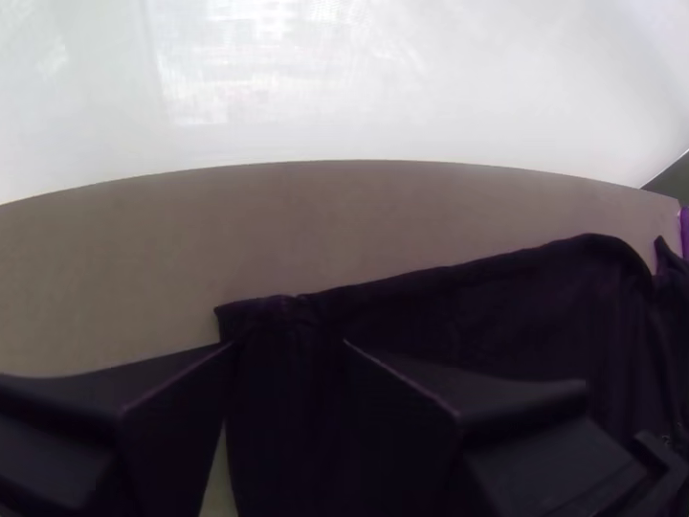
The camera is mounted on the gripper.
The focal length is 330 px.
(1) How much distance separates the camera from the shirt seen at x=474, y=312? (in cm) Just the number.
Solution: 14.7
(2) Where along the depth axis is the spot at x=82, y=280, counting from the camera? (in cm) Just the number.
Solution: 10.1
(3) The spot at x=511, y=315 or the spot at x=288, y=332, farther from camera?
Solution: spot at x=511, y=315
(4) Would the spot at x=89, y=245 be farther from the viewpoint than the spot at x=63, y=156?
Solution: No
